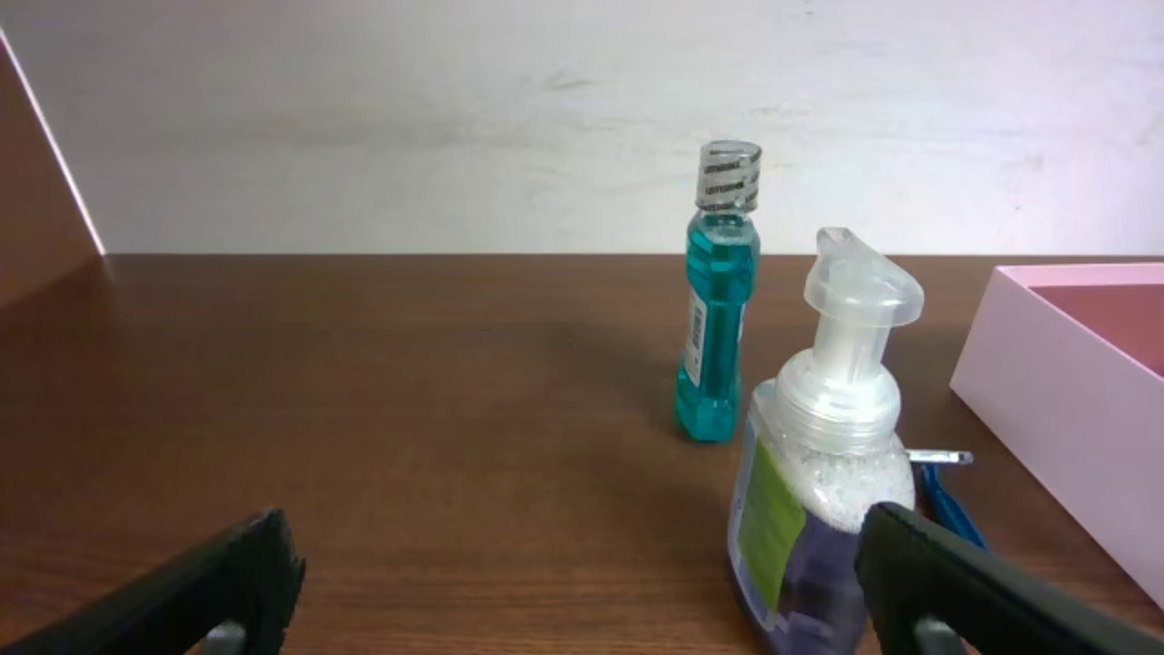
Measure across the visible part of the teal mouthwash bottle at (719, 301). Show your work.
Real size ≈ 17.7 cm
Edges: (709, 441), (731, 140)
Size in pixels = √((731 - 709)² + (441 - 140)²) = 302 px
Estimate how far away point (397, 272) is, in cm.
58.8
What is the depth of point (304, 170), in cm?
59.1
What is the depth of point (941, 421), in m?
0.38
